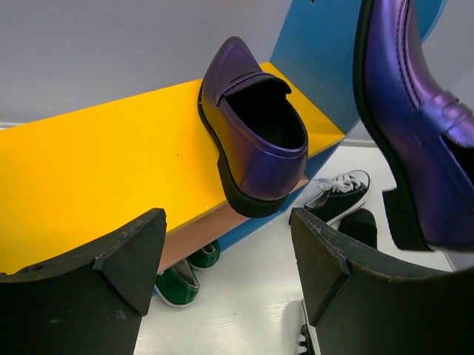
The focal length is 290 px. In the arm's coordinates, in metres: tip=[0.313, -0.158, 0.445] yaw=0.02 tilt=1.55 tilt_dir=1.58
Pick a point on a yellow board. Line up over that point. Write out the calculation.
Yellow board: pixel (84, 170)
Going straight down, the gripper lands at: (167, 344)
Offset right in the picture ≈ -0.128 m
Offset up in the picture ≈ 0.128 m
Picture right, in the arm's axes = (cos(yaw), sin(yaw)) = (cos(0.02), sin(0.02)) = (1.000, 0.020)
Picture up, in the arm's axes = (-sin(yaw), cos(yaw)) = (-0.020, 1.000)
Move = offset right × picture right + offset up × picture up = -0.128 × (1.000, 0.020) + 0.128 × (-0.020, 1.000) = (-0.131, 0.125) m
New position = tip + move = (0.313, -0.158) + (-0.131, 0.125) = (0.182, -0.033) m
Length of the move = √((-0.131)² + 0.125²) = 0.181 m
Lined up already (within 0.02 m)? 0.181 ≥ 0.02, so no
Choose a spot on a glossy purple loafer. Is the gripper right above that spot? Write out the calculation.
Glossy purple loafer: pixel (420, 126)
Going straight down, the gripper lands at: (167, 344)
Offset right in the picture ≈ 0.186 m
Offset up in the picture ≈ 0.127 m
Picture right, in the arm's axes = (cos(yaw), sin(yaw)) = (cos(0.02), sin(0.02)) = (1.000, 0.020)
Picture up, in the arm's axes = (-sin(yaw), cos(yaw)) = (-0.020, 1.000)
Move = offset right × picture right + offset up × picture up = 0.186 × (1.000, 0.020) + 0.127 × (-0.020, 1.000) = (0.183, 0.131) m
New position = tip + move = (0.313, -0.158) + (0.183, 0.131) = (0.496, -0.027) m
Length of the move = √(0.183² + 0.131²) = 0.225 m
Lined up (within 0.02 m)? 0.225 ≥ 0.02, so no
